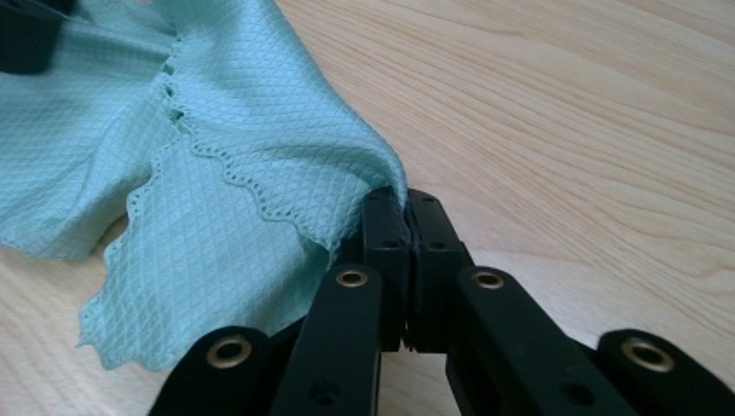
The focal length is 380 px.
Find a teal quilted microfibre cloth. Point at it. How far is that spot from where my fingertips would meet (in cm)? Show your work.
Where the fingertips would meet: at (396, 229), depth ≈ 11.2 cm
Teal quilted microfibre cloth: at (184, 125), depth ≈ 11.2 cm
Ahead = object depth − fingertip depth = 11.2 − 11.2 = 0.0 cm
Right of the fingertips ≈ -6.3 cm
Down from the fingertips ≈ -3.1 cm
Total distance = √(ahead² + right² + down²) = √(0.0² + (-6.3)² + (-3.1)²) = 7.0 cm
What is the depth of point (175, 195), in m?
0.097
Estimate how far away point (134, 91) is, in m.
0.127
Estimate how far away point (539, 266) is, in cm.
12.2
